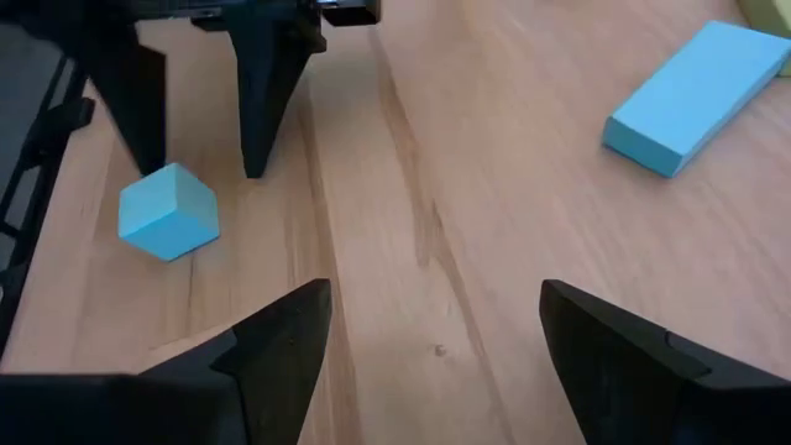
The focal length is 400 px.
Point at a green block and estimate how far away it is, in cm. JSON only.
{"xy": [770, 24], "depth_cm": 15.2}
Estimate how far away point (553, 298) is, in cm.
9.7
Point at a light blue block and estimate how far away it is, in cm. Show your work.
Location: (698, 90)
Edges: (630, 157), (757, 30)
Span in pixels = √((757 − 630)² + (157 − 30)²) = 180 px
True span ≈ 6.4 cm
Distance from the camera = focal length × true span ÷ span in pixels = 400 × 6.4 ÷ 180 = 14.2 cm
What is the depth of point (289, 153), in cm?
21.0
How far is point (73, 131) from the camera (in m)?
0.290
